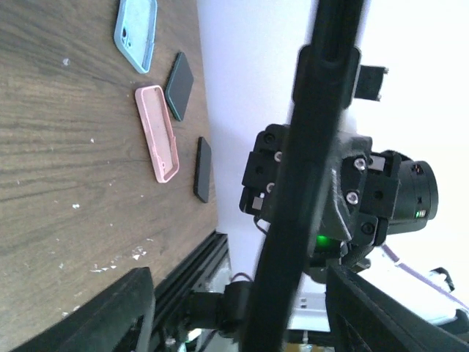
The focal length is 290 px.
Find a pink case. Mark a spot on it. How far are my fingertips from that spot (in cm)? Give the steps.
Where the fingertips would meet: at (239, 283), depth ≈ 9.5 cm
Pink case: at (157, 132), depth ≈ 47.9 cm
Forward = object depth - fingertip depth = 47.9 - 9.5 = 38.4 cm
Right of the fingertips ≈ -13.3 cm
Down from the fingertips ≈ -11.2 cm
Total distance = √(forward² + right² + down²) = √(38.4² + (-13.3)² + (-11.2)²) = 42.2 cm
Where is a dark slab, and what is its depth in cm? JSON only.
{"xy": [179, 84], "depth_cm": 56.4}
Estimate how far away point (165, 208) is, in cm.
49.2
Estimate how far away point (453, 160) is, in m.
0.67
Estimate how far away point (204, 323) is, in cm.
50.1
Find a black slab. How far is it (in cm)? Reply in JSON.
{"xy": [203, 169], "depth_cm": 66.2}
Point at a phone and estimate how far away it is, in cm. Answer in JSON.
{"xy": [308, 146], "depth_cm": 7.0}
